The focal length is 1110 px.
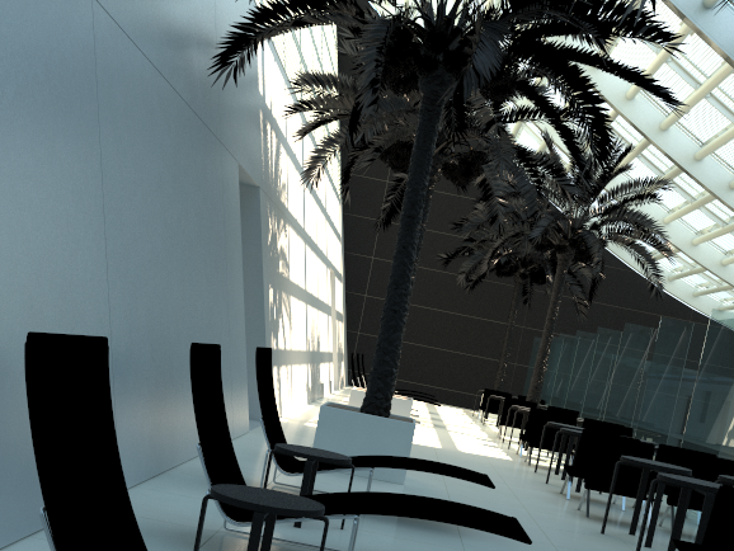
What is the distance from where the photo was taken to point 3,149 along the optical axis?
5.86 m

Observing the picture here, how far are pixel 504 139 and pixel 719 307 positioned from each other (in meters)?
21.6

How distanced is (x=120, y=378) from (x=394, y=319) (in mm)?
4595

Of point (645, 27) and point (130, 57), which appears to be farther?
point (645, 27)

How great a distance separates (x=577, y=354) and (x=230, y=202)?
1391cm

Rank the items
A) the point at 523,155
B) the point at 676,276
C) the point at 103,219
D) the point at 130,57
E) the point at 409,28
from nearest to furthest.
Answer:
the point at 103,219 → the point at 130,57 → the point at 409,28 → the point at 523,155 → the point at 676,276

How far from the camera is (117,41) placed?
8.39 meters

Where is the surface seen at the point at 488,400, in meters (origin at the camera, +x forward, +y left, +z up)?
(27.34, -3.01, -3.07)

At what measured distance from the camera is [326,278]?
2856 cm

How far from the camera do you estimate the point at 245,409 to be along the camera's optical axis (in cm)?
1357

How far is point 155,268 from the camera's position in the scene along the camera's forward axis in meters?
9.12

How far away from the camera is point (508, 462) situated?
16900 mm

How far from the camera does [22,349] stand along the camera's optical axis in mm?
5868

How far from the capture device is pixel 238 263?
13.6 m

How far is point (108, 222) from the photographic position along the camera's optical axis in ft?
25.5

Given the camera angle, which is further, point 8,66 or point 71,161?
point 71,161

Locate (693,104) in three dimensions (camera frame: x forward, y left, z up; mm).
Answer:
(21573, -6159, 3154)

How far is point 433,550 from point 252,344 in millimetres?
8524

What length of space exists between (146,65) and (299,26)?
3.86m

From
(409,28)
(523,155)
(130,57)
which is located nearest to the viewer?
(130,57)

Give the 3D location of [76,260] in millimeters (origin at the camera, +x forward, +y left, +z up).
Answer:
(6970, 1767, 74)

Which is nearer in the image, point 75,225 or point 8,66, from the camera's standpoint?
point 8,66

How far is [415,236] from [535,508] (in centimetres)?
315
